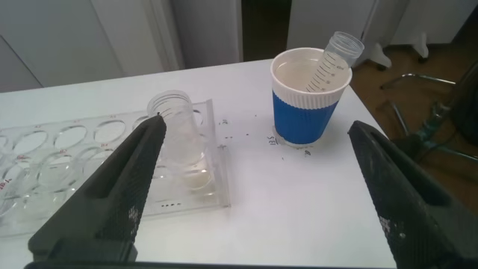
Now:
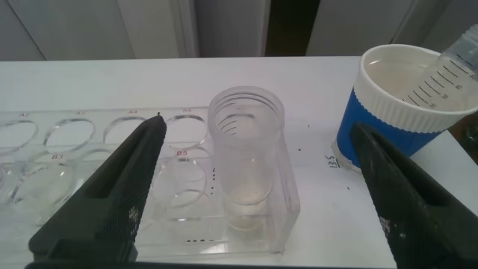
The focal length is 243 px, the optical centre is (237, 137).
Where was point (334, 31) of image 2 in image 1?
[308, 30]
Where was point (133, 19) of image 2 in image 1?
[118, 41]
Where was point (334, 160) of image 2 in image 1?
[273, 139]
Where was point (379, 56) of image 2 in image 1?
[286, 59]
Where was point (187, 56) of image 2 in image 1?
[169, 69]
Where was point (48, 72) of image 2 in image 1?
[48, 97]
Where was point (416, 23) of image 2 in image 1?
[383, 14]
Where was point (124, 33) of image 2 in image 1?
[112, 54]
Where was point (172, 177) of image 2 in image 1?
hidden
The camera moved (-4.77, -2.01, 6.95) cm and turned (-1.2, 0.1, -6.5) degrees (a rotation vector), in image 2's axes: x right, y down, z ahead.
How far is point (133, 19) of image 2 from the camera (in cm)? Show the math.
In image 1: (118, 41)
Lens distortion: small
Corrected for the turn = (118, 41) rotated by (1.2, -0.1, 6.5) degrees = (128, 22)
Parallax in x = 128 - 133 = -5 px, too small to triangulate
Estimated depth ≈ 90.6 cm
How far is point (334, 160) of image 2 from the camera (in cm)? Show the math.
In image 1: (273, 139)
Lens distortion: small
Corrected for the turn = (273, 139) rotated by (1.2, -0.1, 6.5) degrees = (272, 138)
Parallax in x = 272 - 334 = -62 px
Pixels from centre = 272 - 237 = 35 px
Depth = (focal length × move right - pixels from centre × move ahead) / parallax = (243 × (-4.77) - 35 × 6.95) / (-62) = (-1159.11 - 243.25) / (-62) = -1402.36 / (-62) = 22.6 cm
